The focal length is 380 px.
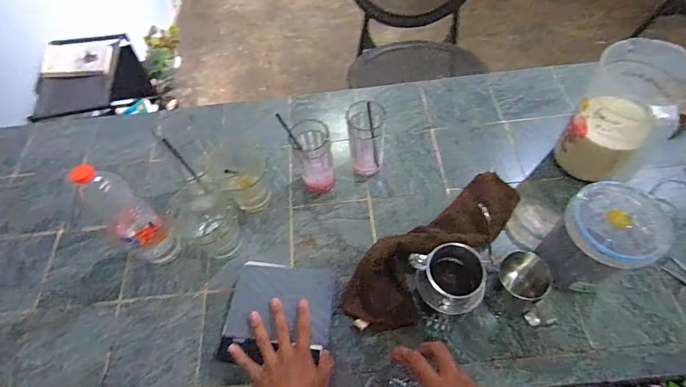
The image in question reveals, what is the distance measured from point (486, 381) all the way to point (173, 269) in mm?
543

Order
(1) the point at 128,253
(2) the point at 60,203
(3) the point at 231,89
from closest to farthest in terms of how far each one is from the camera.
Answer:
(1) the point at 128,253 < (2) the point at 60,203 < (3) the point at 231,89

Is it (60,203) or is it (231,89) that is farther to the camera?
(231,89)

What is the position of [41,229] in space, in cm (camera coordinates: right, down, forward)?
(-59.3, 7.2, 75.5)

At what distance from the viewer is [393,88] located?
0.886 metres

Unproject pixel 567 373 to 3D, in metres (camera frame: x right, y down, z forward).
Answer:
(0.328, 0.262, 0.560)

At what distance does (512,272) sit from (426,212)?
17.6 cm

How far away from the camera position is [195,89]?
2.475m

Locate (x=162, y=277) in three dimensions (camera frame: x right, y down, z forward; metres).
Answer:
(-0.318, 0.147, 0.676)

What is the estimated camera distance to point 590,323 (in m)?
0.591

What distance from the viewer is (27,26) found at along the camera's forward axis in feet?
5.317

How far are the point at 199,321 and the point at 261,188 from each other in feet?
0.837

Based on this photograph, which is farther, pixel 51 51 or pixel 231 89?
pixel 231 89

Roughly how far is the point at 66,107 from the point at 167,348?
1.152m

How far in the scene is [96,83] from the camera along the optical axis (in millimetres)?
1408

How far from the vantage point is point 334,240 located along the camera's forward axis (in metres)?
0.699

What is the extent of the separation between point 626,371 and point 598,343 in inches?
1.86

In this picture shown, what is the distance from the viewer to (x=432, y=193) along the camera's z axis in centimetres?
73.0

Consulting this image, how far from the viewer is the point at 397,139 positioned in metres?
0.792

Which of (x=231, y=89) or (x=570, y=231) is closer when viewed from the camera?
(x=570, y=231)

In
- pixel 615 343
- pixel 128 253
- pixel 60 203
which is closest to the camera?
pixel 615 343

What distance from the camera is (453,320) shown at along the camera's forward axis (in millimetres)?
601

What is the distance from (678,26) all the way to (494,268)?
1.381 m
